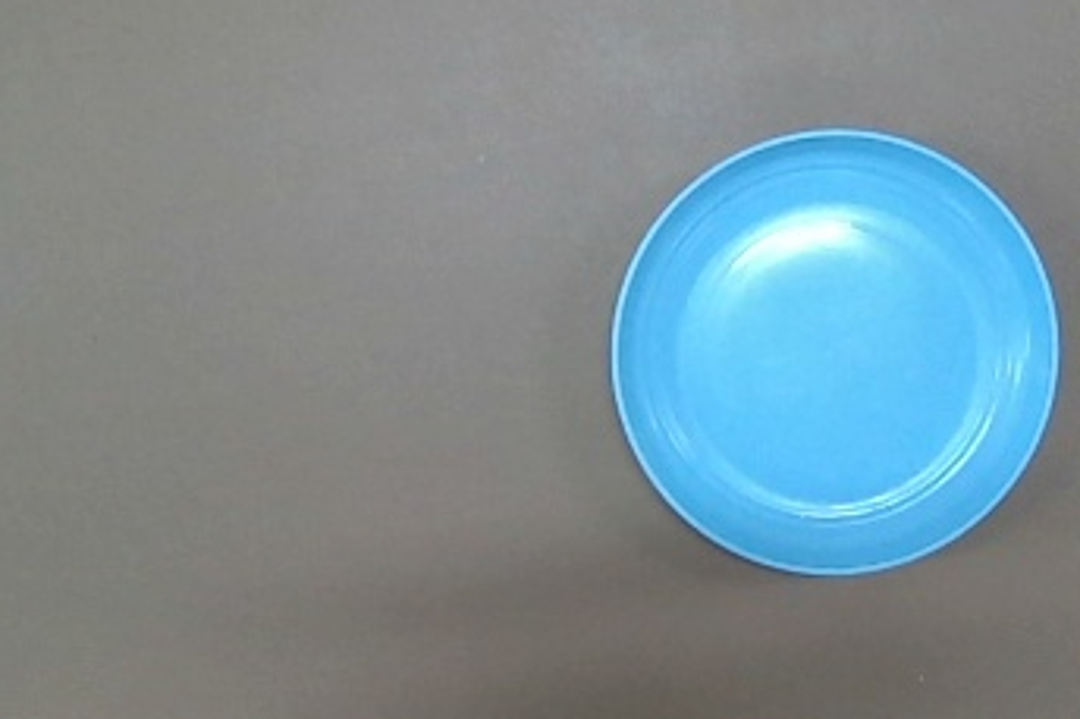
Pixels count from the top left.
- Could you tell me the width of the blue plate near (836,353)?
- It measures about 19.8 centimetres.
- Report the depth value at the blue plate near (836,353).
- Close to 55.5 centimetres.
